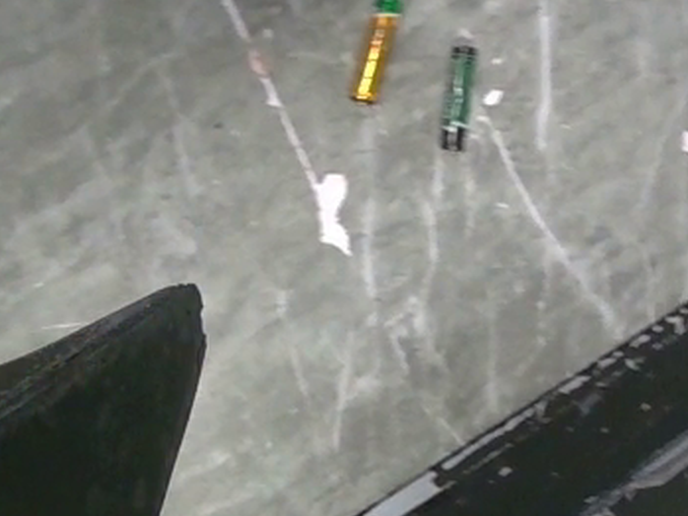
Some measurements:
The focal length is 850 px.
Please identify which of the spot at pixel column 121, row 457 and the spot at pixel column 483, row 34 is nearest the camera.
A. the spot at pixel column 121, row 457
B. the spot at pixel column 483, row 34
A
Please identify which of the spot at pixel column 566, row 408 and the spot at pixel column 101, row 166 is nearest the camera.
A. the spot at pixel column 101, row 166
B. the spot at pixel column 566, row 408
A
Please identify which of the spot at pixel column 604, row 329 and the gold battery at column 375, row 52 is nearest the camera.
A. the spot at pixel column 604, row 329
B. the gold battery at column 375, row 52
B
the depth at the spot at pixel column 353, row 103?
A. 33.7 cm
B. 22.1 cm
A
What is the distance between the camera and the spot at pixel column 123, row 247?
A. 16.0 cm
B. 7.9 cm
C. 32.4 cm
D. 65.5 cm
C
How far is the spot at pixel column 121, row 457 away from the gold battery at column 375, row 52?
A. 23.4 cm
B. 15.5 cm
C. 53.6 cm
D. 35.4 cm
A
